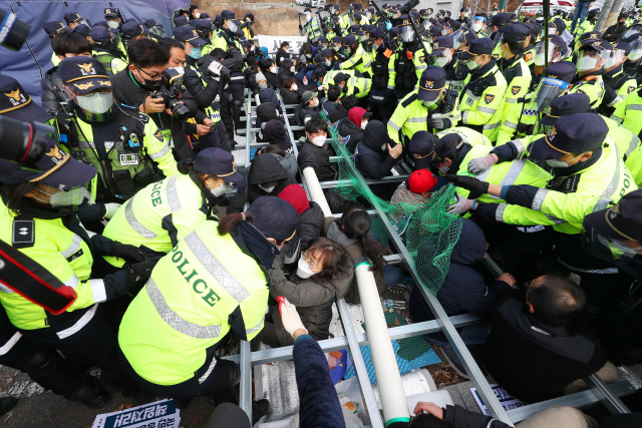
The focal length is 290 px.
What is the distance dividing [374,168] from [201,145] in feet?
9.34

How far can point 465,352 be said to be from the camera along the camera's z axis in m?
2.03

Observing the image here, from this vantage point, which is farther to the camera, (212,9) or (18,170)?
(212,9)

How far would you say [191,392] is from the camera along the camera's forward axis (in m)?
1.88

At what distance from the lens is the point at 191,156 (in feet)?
13.0

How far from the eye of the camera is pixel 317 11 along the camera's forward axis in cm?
1595

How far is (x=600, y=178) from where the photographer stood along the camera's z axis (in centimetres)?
212

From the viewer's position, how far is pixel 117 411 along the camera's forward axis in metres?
2.37

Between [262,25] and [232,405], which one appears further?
[262,25]

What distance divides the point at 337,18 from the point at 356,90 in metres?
8.69

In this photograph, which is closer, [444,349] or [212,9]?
[444,349]

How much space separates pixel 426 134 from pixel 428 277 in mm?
1711

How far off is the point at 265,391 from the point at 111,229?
1838 mm

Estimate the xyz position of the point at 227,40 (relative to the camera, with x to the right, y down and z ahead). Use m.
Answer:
(-2.56, -4.74, 8.05)

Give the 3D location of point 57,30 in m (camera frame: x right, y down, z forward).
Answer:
(-4.81, -3.35, 5.39)

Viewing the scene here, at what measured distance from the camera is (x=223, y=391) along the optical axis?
6.85ft

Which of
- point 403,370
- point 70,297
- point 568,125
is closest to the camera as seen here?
point 70,297

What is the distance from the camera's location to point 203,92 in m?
4.22

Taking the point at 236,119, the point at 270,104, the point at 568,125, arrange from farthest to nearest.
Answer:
the point at 236,119
the point at 270,104
the point at 568,125

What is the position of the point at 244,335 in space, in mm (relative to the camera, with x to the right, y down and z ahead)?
(-471, 745, 1810)

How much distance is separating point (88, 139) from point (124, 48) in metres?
5.03

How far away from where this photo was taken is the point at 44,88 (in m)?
3.87

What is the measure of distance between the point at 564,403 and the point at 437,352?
0.96 m
